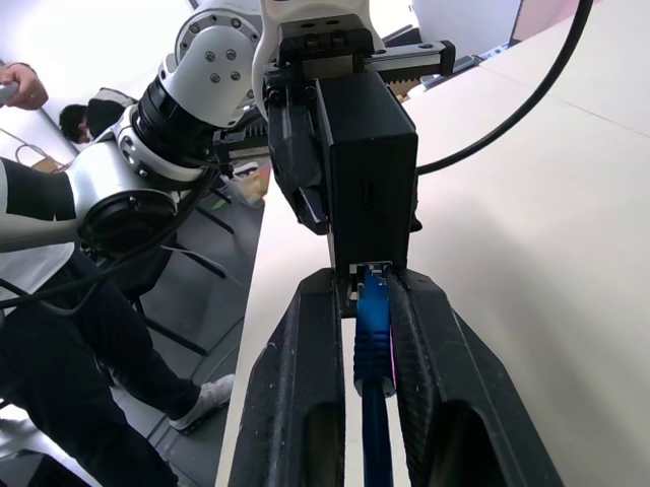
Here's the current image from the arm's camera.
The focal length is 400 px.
Comparing how far the surface at (530, 307) and the surface at (325, 292) are from the camera, the farther is the surface at (530, 307).
The camera sees the surface at (332, 72) at a depth of thirteen centimetres.
Comparing the surface at (407, 134) with the surface at (63, 343), the object at greater depth is the surface at (63, 343).
From the lens, the surface at (69, 261) is about eighty-two centimetres away.
